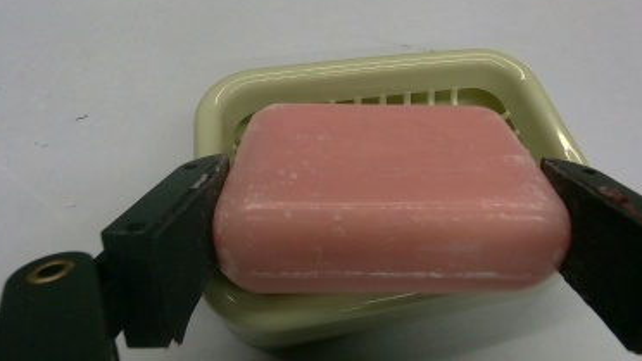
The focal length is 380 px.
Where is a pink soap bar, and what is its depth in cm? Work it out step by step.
Pixel: (387, 199)
Edge pixels: (220, 198), (558, 198)
Span in pixels = 558 − 220 = 338 px
Actual span ≈ 6.7 cm
Depth = focal length × actual span ÷ span in pixels = 380 × 6.7 ÷ 338 = 7.5 cm
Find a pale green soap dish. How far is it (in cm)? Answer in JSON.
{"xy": [470, 76], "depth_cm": 14.3}
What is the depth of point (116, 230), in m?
0.061
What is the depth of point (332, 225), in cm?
6.7
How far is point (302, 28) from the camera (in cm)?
18.8
